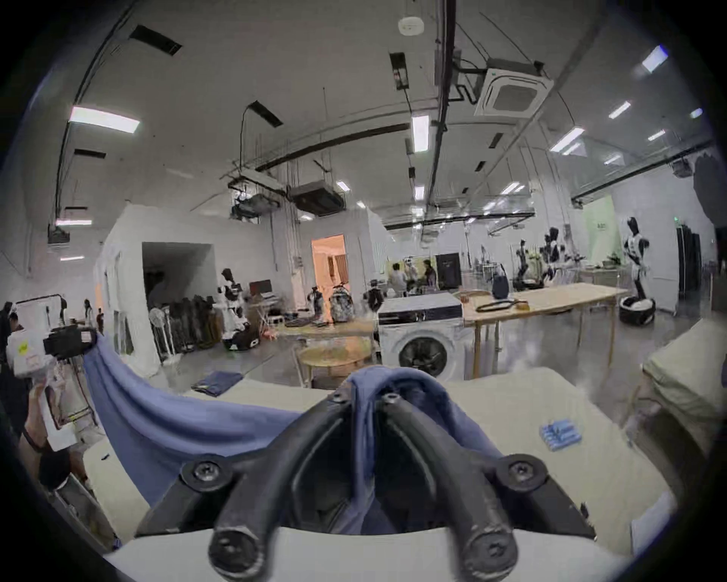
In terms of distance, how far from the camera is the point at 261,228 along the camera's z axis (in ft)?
19.983

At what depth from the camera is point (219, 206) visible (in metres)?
5.991

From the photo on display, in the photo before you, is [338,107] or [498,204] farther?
[498,204]

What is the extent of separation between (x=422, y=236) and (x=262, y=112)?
23.917 ft

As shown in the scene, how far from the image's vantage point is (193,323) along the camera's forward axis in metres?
4.152

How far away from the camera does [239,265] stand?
5.171 meters

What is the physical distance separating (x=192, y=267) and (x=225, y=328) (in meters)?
1.960

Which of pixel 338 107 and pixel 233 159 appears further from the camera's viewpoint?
pixel 233 159

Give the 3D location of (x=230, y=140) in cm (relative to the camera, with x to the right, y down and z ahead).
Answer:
(-369.6, -418.9, 427.8)

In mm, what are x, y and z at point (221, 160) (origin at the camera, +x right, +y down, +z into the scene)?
(-4473, -4135, 4999)

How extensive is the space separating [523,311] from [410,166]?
8.211m

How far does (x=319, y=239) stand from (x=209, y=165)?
15.217ft

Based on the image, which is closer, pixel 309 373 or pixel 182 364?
pixel 309 373

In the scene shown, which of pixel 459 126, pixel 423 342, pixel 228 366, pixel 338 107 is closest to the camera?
pixel 423 342

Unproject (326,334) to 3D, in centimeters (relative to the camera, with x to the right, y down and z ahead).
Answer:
(-28.0, 32.8, 161.7)

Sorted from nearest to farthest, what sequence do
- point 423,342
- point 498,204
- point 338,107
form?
point 423,342 < point 338,107 < point 498,204

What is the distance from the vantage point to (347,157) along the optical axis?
6633 mm

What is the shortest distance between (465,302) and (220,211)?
7.690 meters

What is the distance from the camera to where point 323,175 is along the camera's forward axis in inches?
300.01

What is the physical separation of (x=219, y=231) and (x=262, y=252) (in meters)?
1.635

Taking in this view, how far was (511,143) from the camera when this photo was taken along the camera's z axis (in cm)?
414.2

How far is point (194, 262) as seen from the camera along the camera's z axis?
4.543 metres

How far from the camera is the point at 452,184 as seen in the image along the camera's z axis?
8002 millimetres
